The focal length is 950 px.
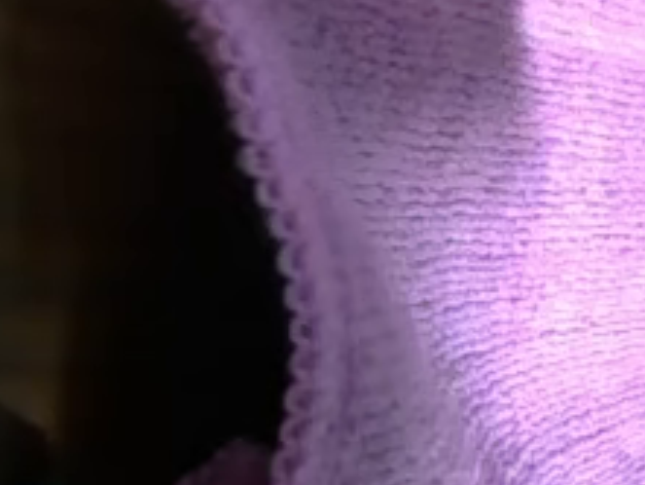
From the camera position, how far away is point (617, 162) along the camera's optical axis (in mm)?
149

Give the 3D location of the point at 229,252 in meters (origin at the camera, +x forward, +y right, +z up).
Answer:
(0.108, -0.010, -0.001)

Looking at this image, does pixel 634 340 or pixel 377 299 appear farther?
pixel 634 340

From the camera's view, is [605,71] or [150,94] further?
[605,71]

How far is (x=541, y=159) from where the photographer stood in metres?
0.13

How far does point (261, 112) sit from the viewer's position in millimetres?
78

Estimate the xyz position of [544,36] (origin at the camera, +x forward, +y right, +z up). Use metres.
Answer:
(0.126, 0.031, 0.028)

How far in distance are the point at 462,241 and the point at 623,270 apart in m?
0.05

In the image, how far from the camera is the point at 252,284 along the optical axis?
4.42 inches

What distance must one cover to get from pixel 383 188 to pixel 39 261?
3.9 cm

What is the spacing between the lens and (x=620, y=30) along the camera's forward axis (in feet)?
0.45

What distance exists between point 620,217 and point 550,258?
0.02 meters

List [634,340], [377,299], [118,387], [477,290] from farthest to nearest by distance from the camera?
[634,340], [477,290], [118,387], [377,299]

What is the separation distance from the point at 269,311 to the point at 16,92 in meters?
0.04

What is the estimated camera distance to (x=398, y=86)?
11.0 centimetres

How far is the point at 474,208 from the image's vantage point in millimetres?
126

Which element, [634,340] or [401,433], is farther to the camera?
[634,340]

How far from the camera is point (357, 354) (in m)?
0.08

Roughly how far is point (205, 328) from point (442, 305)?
32 mm

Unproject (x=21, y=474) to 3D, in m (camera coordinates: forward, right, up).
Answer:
(0.099, -0.030, -0.023)

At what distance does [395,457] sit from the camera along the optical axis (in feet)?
0.28

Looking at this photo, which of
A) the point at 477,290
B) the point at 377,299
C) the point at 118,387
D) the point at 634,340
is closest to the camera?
the point at 377,299
